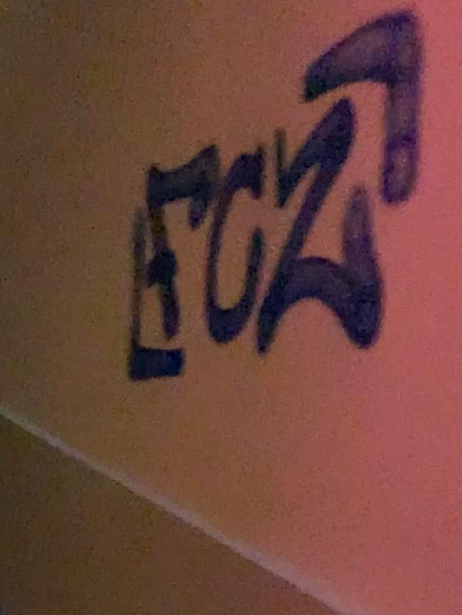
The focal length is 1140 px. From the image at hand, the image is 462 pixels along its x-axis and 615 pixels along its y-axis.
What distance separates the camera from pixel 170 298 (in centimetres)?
291

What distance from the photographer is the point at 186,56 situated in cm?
291

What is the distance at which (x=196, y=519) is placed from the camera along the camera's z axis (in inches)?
103

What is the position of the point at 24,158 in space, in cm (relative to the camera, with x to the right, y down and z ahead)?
(-81, -59, 451)

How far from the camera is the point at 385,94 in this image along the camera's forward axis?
6.47 ft

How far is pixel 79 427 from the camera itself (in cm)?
360

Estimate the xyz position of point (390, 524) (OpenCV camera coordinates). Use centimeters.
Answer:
(26, 35, 187)

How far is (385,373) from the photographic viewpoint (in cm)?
193

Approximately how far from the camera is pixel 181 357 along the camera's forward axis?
2.81 m

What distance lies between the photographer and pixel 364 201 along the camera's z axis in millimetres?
2022

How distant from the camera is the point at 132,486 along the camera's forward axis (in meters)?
3.01
